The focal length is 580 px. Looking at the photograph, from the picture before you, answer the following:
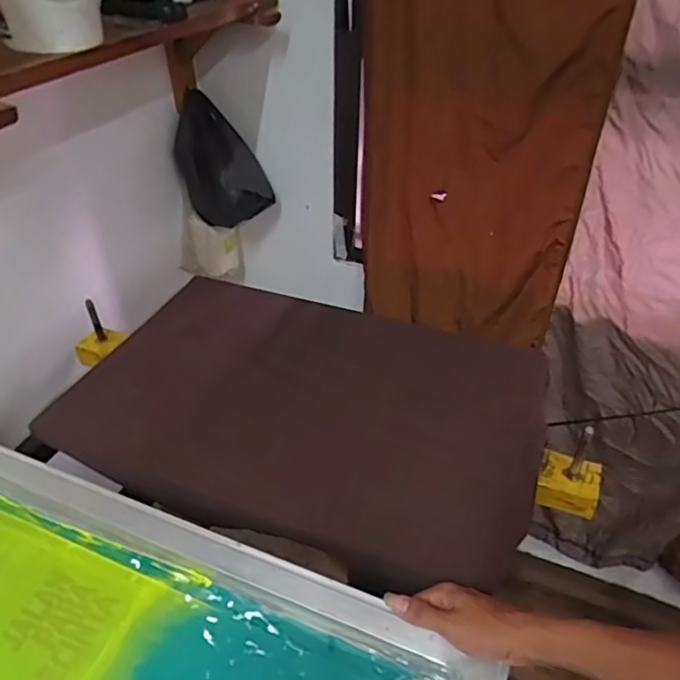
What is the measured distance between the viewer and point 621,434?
116.2 centimetres

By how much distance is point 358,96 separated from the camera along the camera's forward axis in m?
0.969

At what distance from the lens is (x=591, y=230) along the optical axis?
40.49 inches

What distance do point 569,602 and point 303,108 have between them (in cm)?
131.3

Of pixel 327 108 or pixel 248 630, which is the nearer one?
pixel 248 630

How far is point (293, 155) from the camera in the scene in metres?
1.111

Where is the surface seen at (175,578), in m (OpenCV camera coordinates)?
(-0.169, 0.244, 0.597)

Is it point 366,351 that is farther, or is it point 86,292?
point 86,292

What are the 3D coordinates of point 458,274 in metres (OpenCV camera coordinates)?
(0.234, -0.130, 1.154)

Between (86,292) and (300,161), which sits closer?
(86,292)

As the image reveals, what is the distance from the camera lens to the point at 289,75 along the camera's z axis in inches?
39.94

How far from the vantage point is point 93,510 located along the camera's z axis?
2.072 feet

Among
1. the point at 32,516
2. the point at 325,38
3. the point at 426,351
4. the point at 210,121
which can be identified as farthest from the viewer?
the point at 210,121

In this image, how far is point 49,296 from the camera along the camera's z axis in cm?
91.0

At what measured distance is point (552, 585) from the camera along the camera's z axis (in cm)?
149.0

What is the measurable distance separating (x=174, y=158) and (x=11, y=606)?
821 millimetres

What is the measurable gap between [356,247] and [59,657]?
88.3 centimetres

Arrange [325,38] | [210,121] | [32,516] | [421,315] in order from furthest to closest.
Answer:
[421,315] → [210,121] → [325,38] → [32,516]

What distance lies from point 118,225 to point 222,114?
0.288 meters

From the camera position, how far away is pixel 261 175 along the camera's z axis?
1.102 meters

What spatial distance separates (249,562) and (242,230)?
2.686 ft

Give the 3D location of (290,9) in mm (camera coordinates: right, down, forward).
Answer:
(-84, -563, 995)

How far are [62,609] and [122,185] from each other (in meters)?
0.703
